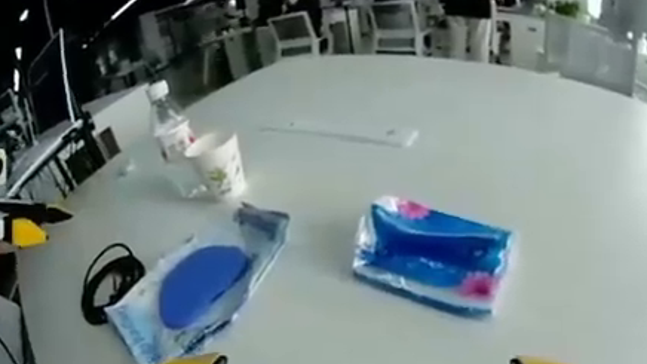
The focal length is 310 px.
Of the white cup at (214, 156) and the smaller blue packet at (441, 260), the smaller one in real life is the white cup.
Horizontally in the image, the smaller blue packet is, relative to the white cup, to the right.
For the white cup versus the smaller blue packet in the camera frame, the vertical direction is up.
